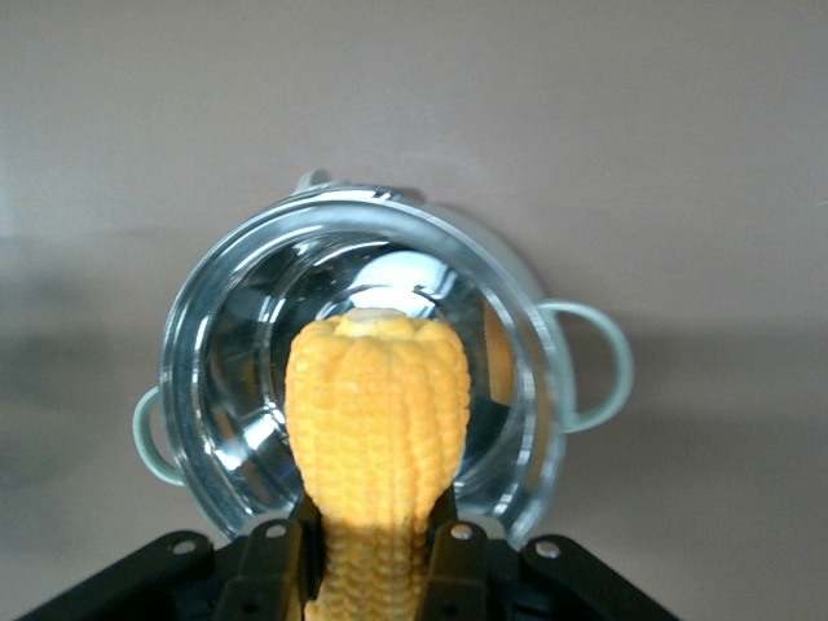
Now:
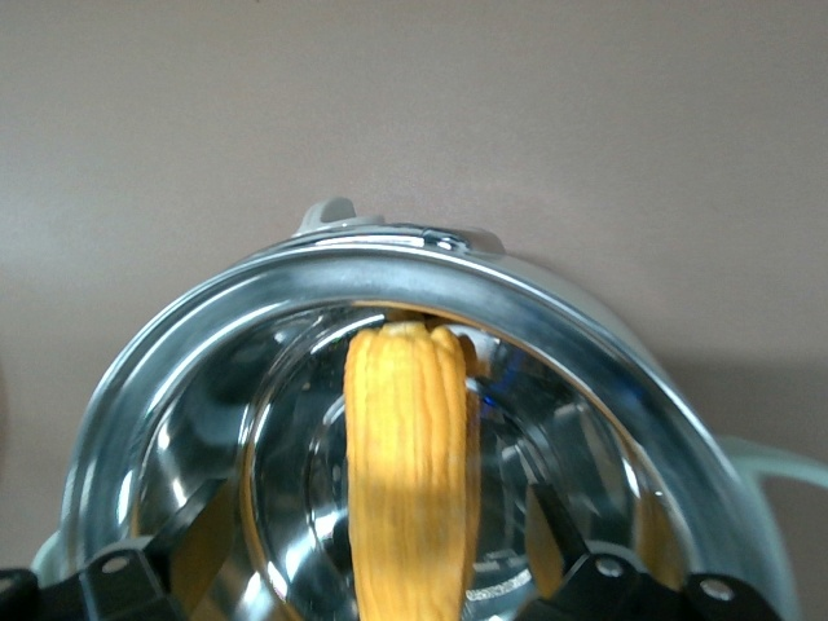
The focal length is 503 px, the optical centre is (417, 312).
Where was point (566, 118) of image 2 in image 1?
[472, 107]
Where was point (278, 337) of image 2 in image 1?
[292, 253]
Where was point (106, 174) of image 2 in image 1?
[134, 152]
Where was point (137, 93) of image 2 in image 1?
[155, 89]
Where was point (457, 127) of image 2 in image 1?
[398, 114]
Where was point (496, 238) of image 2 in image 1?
[427, 193]
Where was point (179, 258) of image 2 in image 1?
[197, 215]
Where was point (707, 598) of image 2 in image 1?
on the gripper
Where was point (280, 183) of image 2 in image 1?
[271, 156]
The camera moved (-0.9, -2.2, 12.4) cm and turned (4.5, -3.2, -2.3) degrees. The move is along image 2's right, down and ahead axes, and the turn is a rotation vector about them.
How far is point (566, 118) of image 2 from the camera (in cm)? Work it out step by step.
Match in image 1: (472, 107)
Lens distortion: small
Without the rotation = (472, 107) rotated by (-4.5, 3.2, 2.3) degrees = (506, 153)
Shift in x = 506 - 566 = -60 px
Pixels from centre = 506 - 417 = 89 px
Depth = (focal length * move right - pixels from centre * move ahead) / shift = (503 * (-0.9) - 89 * 12.4) / (-60) = (-452.7 - 1103.6) / (-60) = -1556.3 / (-60) = 25.9 cm
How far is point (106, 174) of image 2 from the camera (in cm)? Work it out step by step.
Match in image 1: (134, 152)
Lens distortion: small
Without the rotation = (134, 152) rotated by (-4.5, 3.2, 2.3) degrees = (181, 188)
Shift in x = 181 - 106 = 75 px
Pixels from centre = 181 - 417 = -236 px
Depth = (focal length * move right - pixels from centre * move ahead) / shift = (503 * (-0.9) - (-236) * 12.4) / 75 = (-452.7 - (-2926.4)) / 75 = 2473.7 / 75 = 33.0 cm
